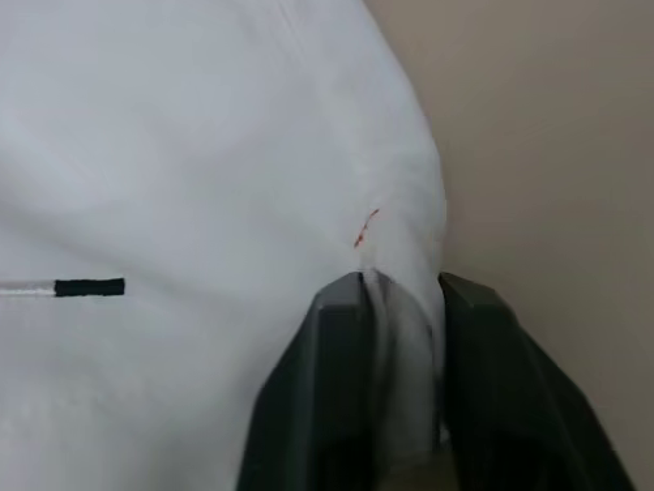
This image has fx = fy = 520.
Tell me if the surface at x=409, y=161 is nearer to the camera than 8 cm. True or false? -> False
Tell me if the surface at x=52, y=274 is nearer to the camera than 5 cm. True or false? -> False
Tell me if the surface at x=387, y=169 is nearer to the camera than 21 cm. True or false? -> True
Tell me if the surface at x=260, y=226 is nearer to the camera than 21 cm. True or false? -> True
